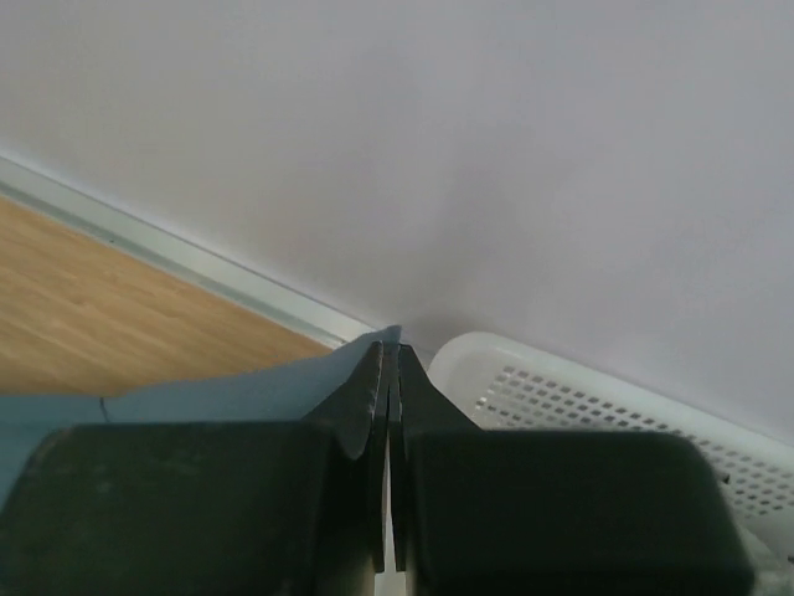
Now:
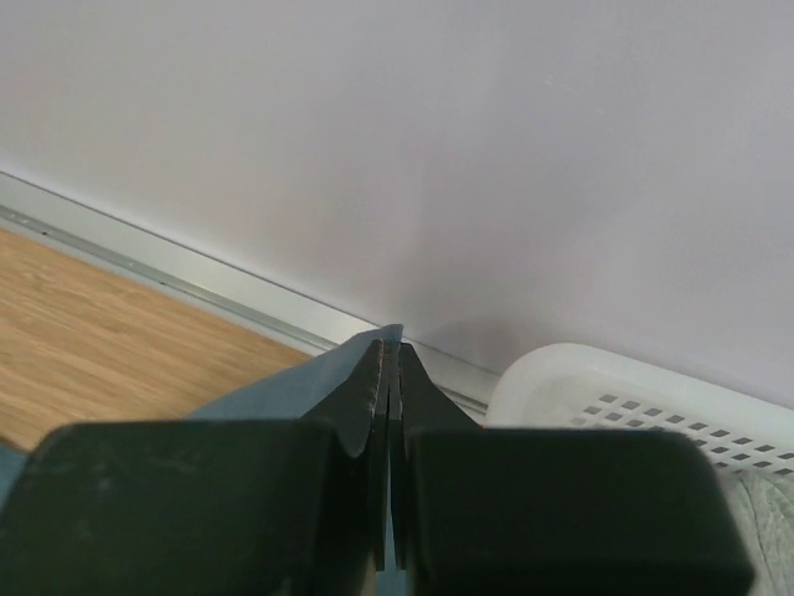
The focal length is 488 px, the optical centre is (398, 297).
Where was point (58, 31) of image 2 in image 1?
[173, 126]
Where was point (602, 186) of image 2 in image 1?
[489, 239]
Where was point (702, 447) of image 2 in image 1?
[572, 406]
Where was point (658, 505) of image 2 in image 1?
on the gripper
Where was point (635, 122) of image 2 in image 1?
[498, 210]
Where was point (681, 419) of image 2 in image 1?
[554, 384]
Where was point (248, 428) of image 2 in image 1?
on the gripper
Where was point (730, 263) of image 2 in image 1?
[563, 285]
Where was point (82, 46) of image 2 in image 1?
[186, 135]
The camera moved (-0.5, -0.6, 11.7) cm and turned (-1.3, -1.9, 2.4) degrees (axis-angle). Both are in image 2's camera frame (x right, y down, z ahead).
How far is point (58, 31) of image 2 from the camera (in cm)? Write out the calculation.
Match in image 1: (173, 126)
Lens distortion: small
With the camera's turn undone = (173, 126) rotated by (1.3, 1.9, -2.4) degrees = (184, 125)
Disparity in x = 184 - 58 = 126 px
Pixels from centre = 184 - 398 = -214 px
Depth = (focal length * move right - pixels from centre * move ahead) / disparity = (488 * (-0.5) - (-214) * 11.7) / 126 = (-244 - (-2503.8)) / 126 = 2259.8 / 126 = 17.9 cm
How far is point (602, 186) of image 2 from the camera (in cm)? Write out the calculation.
Match in image 1: (489, 239)
Lens distortion: small
With the camera's turn undone = (489, 239) rotated by (1.3, 1.9, -2.4) degrees = (503, 223)
Disparity in x = 503 - 602 = -99 px
Pixels from centre = 503 - 398 = 105 px
Depth = (focal length * move right - pixels from centre * move ahead) / disparity = (488 * (-0.5) - 105 * 11.7) / (-99) = (-244 - 1228.5) / (-99) = -1472.5 / (-99) = 14.9 cm
